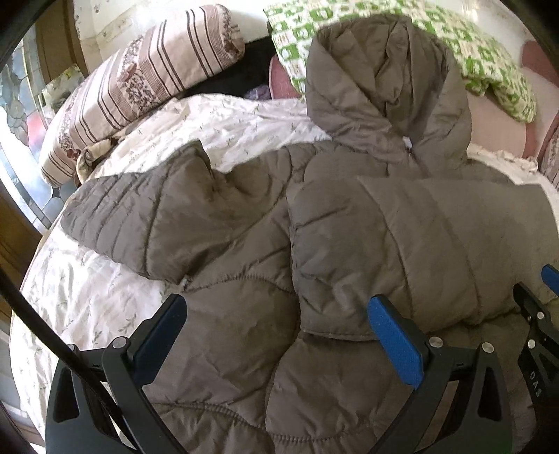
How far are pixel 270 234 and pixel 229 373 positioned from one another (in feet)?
0.37

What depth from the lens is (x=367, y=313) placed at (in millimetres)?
112

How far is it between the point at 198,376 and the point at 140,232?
0.441ft

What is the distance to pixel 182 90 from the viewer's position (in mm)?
410

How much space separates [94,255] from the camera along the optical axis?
0.22 metres

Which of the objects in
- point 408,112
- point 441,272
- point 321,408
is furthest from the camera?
point 408,112

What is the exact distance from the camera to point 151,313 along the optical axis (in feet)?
0.55

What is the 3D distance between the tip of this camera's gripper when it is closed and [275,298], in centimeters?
1.4

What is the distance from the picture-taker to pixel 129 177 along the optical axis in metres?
0.30

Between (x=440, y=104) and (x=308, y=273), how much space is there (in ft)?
1.09

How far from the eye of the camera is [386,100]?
26.6 centimetres

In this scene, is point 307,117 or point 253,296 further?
point 307,117

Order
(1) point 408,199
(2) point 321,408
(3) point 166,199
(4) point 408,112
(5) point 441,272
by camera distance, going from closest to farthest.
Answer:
(2) point 321,408, (5) point 441,272, (1) point 408,199, (3) point 166,199, (4) point 408,112

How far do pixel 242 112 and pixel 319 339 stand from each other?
43.8 cm

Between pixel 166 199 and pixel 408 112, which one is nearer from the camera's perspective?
pixel 166 199

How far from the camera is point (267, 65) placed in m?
0.42

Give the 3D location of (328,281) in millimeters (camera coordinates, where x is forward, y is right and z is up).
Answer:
(121, 29, -28)

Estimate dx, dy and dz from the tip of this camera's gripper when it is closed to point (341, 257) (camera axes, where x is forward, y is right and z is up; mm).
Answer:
(-7, 38, 20)

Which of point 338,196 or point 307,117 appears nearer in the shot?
point 338,196

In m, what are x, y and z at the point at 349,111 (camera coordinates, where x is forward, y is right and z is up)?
(0.257, 0.100, 0.172)

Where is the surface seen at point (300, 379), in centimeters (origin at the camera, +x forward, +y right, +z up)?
(10.4, 1.3, -8.5)

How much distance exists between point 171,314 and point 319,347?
3.38 inches

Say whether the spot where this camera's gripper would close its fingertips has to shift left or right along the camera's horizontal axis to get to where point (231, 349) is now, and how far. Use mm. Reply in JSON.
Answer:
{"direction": "left", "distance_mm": 29}

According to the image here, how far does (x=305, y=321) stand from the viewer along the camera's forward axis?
4.79 inches

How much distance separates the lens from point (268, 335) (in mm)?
123

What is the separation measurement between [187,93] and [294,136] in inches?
12.74

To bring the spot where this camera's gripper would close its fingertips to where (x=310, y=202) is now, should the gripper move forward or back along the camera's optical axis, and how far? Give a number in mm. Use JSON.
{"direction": "forward", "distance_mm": 22}
